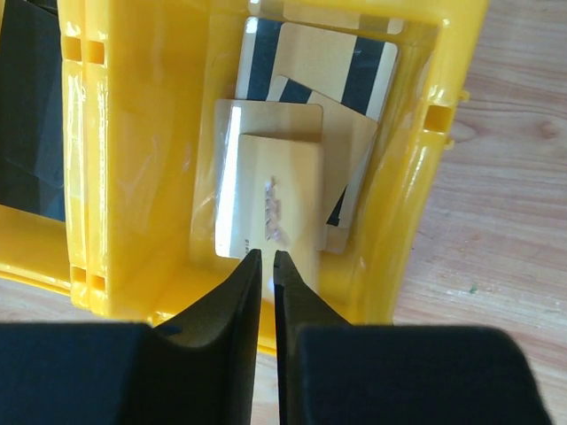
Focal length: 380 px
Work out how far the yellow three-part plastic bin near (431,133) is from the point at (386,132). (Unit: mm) 68 millimeters
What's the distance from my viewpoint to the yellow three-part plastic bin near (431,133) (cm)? 11 centimeters
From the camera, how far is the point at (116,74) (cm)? 13 centimeters
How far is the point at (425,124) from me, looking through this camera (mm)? 112 millimeters
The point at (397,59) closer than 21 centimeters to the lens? yep
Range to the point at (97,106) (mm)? 130 millimeters
